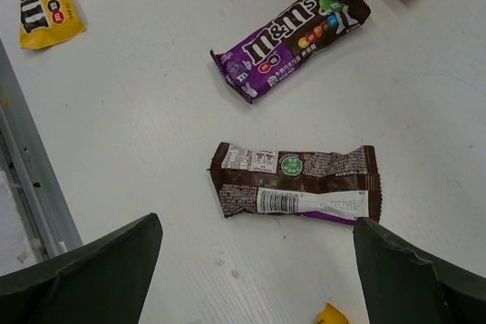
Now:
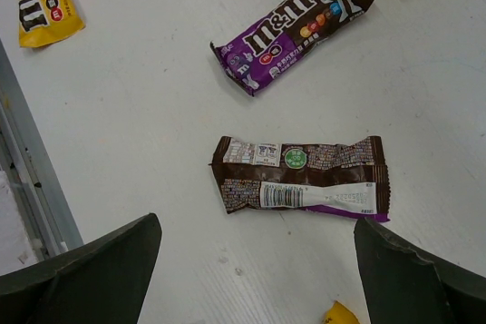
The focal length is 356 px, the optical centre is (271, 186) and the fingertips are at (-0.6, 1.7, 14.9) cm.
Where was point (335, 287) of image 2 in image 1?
[328, 290]
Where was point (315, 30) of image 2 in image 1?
[312, 41]
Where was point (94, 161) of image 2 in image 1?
[94, 163]
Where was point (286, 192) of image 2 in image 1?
[282, 199]
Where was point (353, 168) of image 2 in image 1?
[346, 176]
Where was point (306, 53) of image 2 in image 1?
[303, 62]
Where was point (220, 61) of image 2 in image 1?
[220, 68]
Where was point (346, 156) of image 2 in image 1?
[341, 164]
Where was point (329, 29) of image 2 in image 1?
[326, 40]
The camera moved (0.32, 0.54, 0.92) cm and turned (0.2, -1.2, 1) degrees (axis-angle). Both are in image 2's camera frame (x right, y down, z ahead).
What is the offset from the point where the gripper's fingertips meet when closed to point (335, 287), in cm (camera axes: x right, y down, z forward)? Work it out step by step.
In image 1: (328, 290)
Lens distortion: small
With the camera's turn undone = (328, 290) rotated by (-0.2, 1.2, -1) degrees = (338, 291)
Shift in y = 291 - 287 = 4 px, too small to triangulate
Depth ≈ 25.4 cm
Right of the camera = (x - centre x) · depth / focal length = (335 - 271) · 25.4 / 356 = 4.6 cm
Down from the camera = (y - centre y) · depth / focal length = (287 - 186) · 25.4 / 356 = 7.2 cm
From the fingertips = (right, down, depth) - fingertips = (4.6, 7.2, 25.4) - (-0.6, 1.7, 14.9) = (5.2, 5.5, 10.5) cm
Between the fingers? no
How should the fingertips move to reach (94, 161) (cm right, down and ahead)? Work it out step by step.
In image 1: (94, 163)
Lens distortion: small
With the camera's turn undone = (94, 163) rotated by (-0.2, 1.2, -1) degrees = (103, 167)
Shift in x = 103 - 94 = 9 px, too small to triangulate
Depth ≈ 31.3 cm
Right of the camera = (x - centre x) · depth / focal length = (94 - 271) · 31.3 / 356 = -15.6 cm
Down from the camera = (y - centre y) · depth / focal length = (161 - 186) · 31.3 / 356 = -2.2 cm
From the fingertips = (right, down, depth) - fingertips = (-15.6, -2.2, 31.3) - (-0.6, 1.7, 14.9) = (-15.0, -3.9, 16.4) cm
Between the fingers? no
